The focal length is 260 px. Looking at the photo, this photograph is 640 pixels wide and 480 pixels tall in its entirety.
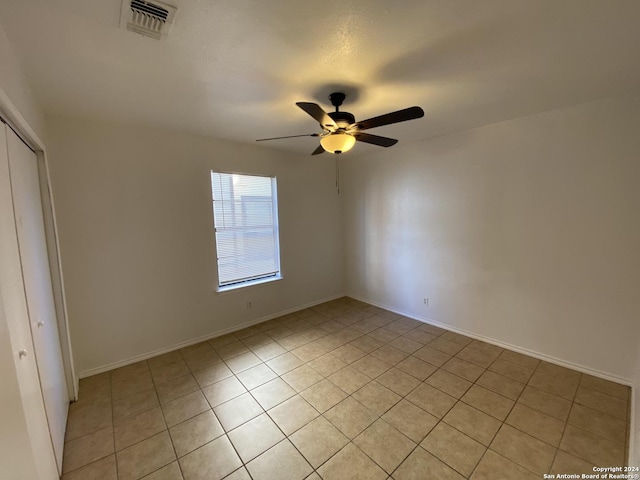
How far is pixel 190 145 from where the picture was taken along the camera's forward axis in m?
3.02

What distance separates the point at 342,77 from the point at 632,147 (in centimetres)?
249

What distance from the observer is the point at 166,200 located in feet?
9.51

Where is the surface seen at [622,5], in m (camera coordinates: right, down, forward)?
(1.42, -1.10, 1.22)

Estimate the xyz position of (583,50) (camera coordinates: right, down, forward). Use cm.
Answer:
(159, -114, 156)

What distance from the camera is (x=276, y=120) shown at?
2.60 meters

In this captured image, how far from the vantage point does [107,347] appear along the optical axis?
2.66 m

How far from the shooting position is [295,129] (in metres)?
2.89

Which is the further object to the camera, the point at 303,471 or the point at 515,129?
the point at 515,129

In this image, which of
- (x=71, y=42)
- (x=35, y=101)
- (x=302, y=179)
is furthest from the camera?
(x=302, y=179)

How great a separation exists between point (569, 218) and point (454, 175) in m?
1.18

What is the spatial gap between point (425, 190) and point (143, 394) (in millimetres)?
3815

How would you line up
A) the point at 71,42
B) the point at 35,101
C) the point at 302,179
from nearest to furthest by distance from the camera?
the point at 71,42
the point at 35,101
the point at 302,179

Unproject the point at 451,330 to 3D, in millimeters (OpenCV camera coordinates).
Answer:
(1722, 1185, 3393)

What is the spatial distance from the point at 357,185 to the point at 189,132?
2.56m

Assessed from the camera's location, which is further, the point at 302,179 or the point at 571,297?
the point at 302,179

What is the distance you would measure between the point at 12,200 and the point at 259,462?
2.07m

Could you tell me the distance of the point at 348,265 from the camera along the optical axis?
187 inches

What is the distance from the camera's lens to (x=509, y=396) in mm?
2207

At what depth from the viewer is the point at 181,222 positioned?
3008mm

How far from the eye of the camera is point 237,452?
5.71ft

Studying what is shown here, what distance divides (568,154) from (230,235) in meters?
3.74
